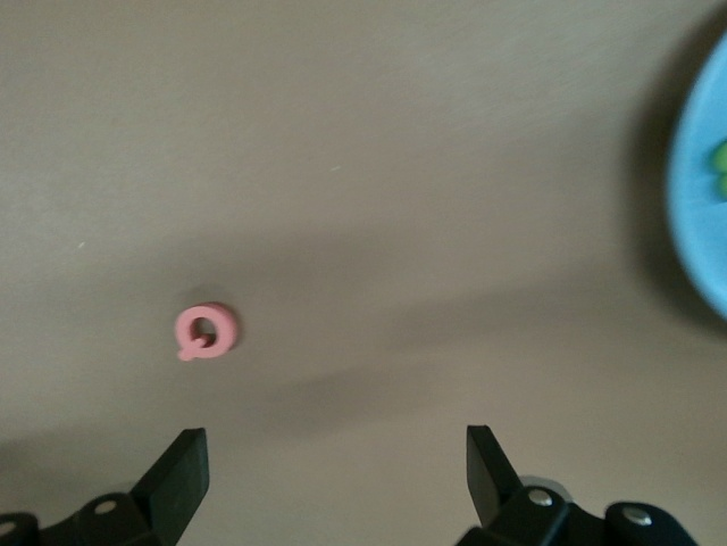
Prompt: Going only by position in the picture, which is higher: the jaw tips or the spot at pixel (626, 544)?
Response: The jaw tips

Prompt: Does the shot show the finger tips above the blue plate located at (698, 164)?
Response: No

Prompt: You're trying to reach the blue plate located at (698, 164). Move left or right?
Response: Right

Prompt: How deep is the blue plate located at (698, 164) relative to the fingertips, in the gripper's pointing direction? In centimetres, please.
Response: 6.7 centimetres

